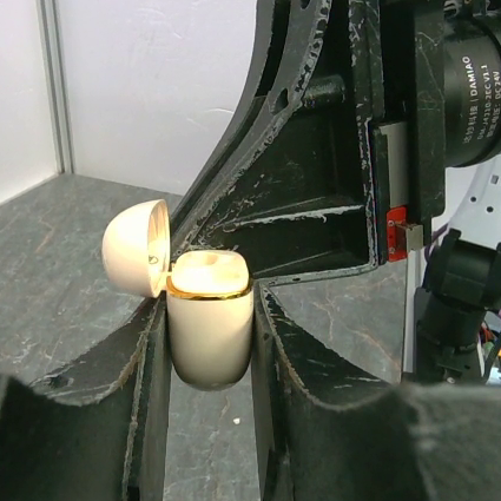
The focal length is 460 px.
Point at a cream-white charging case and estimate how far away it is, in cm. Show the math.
Position in the image: (208, 283)
Endpoints: (132, 206), (247, 367)
Size in the image = √((247 − 132)² + (367 − 206)²) = 198 px
True size ≈ 5.0 cm
Depth = focal length × true size / size in the image = 460 × 5.0 / 198 = 11.6 cm
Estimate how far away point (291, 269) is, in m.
0.167
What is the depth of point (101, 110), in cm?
93.8
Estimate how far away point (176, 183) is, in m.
0.943
